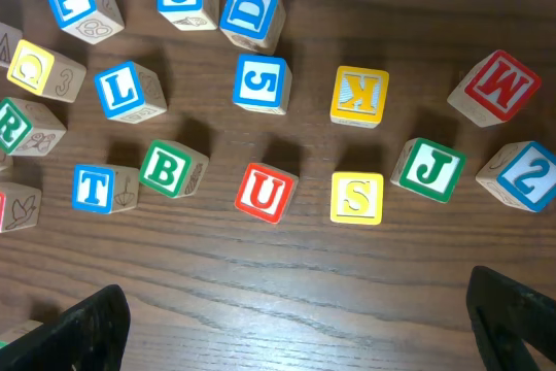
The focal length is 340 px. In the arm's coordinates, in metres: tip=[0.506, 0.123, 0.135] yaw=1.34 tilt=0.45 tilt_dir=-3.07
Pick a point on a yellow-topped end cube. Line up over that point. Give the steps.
Yellow-topped end cube: pixel (33, 62)
Where the gripper would land: (316, 234)
Offset right in the picture: about -0.190 m
Offset up in the picture: about 0.117 m
Picture right, in the arm's axes = (cos(yaw), sin(yaw)) = (cos(1.34), sin(1.34)) = (0.229, 0.973)
Picture up, in the arm's axes = (-sin(yaw), cos(yaw)) = (-0.973, 0.229)
Move = offset right * picture right + offset up * picture up = -0.190 * (0.229, 0.973) + 0.117 * (-0.973, 0.229) = (-0.157, -0.158) m
Target = tip + move = (0.506, 0.123) + (-0.157, -0.158) = (0.349, -0.035) m
Length of the move = sqrt((-0.157)^2 + (-0.158)^2) = 0.223 m
Lined up before moving (within 0.02 m)? 0.223 >= 0.02, so no
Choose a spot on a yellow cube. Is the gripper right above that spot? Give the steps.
Yellow cube: pixel (357, 187)
Where the gripper would land: (316, 234)
Offset right in the picture: about 0.026 m
Offset up in the picture: about 0.033 m
Picture right, in the arm's axes = (cos(yaw), sin(yaw)) = (cos(1.34), sin(1.34)) = (0.229, 0.973)
Picture up, in the arm's axes = (-sin(yaw), cos(yaw)) = (-0.973, 0.229)
Move = offset right * picture right + offset up * picture up = 0.026 * (0.229, 0.973) + 0.033 * (-0.973, 0.229) = (-0.026, 0.033) m
Target = tip + move = (0.506, 0.123) + (-0.026, 0.033) = (0.480, 0.156) m
Length of the move = sqrt((-0.026)^2 + 0.033^2) = 0.042 m
Lined up (within 0.02 m)? 0.042 >= 0.02, so no
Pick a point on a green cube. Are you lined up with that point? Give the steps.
Green cube: pixel (430, 164)
Where the gripper would land: (316, 234)
Offset right in the picture: about 0.067 m
Offset up in the picture: about 0.046 m
Picture right, in the arm's axes = (cos(yaw), sin(yaw)) = (cos(1.34), sin(1.34)) = (0.229, 0.973)
Picture up, in the arm's axes = (-sin(yaw), cos(yaw)) = (-0.973, 0.229)
Move = offset right * picture right + offset up * picture up = 0.067 * (0.229, 0.973) + 0.046 * (-0.973, 0.229) = (-0.029, 0.076) m
Target = tip + move = (0.506, 0.123) + (-0.029, 0.076) = (0.477, 0.199) m
Length of the move = sqrt((-0.029)^2 + 0.076^2) = 0.081 m
Lined up (within 0.02 m)? 0.081 >= 0.02, so no
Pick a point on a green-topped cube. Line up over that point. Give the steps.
Green-topped cube: pixel (174, 165)
Where the gripper would land: (316, 234)
Offset right in the picture: about -0.089 m
Offset up in the picture: about 0.047 m
Picture right, in the arm's axes = (cos(yaw), sin(yaw)) = (cos(1.34), sin(1.34)) = (0.229, 0.973)
Picture up, in the arm's axes = (-sin(yaw), cos(yaw)) = (-0.973, 0.229)
Move = offset right * picture right + offset up * picture up = -0.089 * (0.229, 0.973) + 0.047 * (-0.973, 0.229) = (-0.066, -0.076) m
Target = tip + move = (0.506, 0.123) + (-0.066, -0.076) = (0.440, 0.047) m
Length of the move = sqrt((-0.066)^2 + (-0.076)^2) = 0.101 m
Lined up before moving (within 0.02 m)? 0.101 >= 0.02, so no
